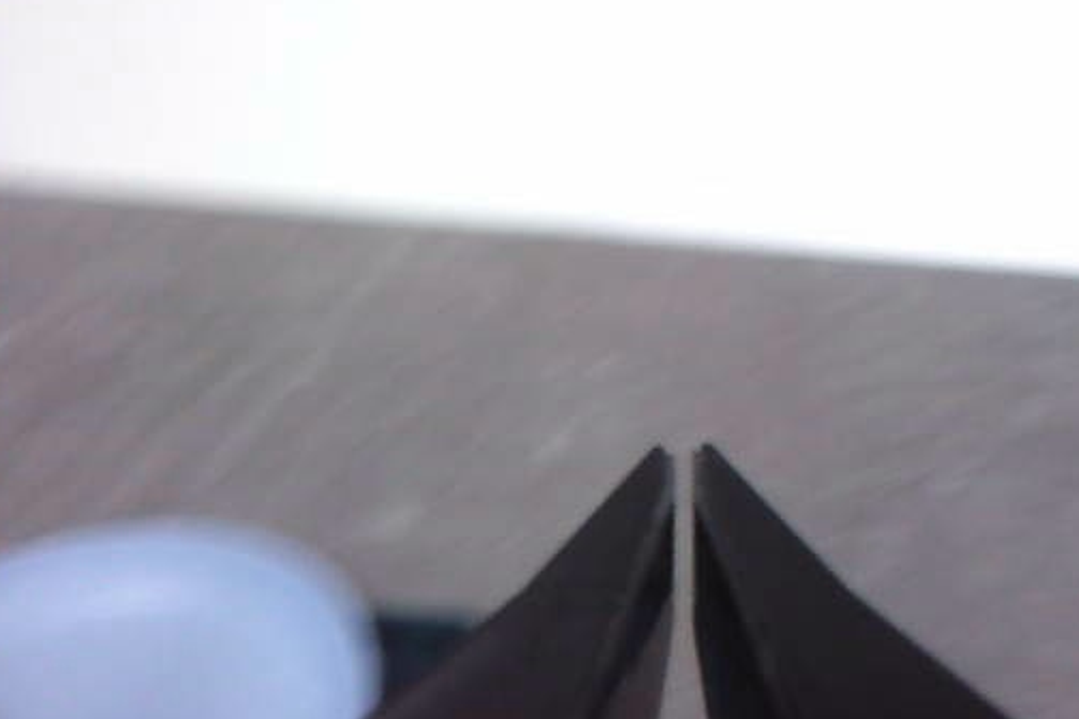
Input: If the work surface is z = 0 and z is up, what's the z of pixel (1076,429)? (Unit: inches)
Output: Approximately 0.0 inches.
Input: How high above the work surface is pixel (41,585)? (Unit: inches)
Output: Approximately 0.6 inches.
